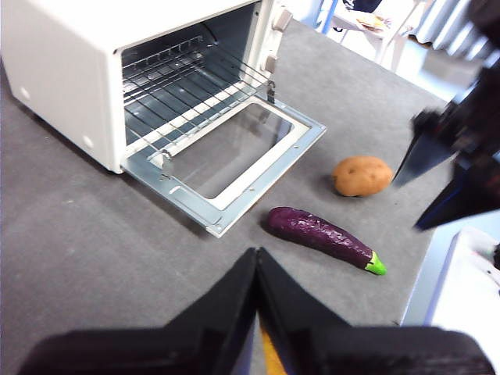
Operator: If this photo were printed across a two-page spread, which page would the brownish-orange potato be on, left or right?
Robot: right
Operator: Suppose the lens faces south horizontally: is the brownish-orange potato more to the east or west of the image centre?
Robot: west
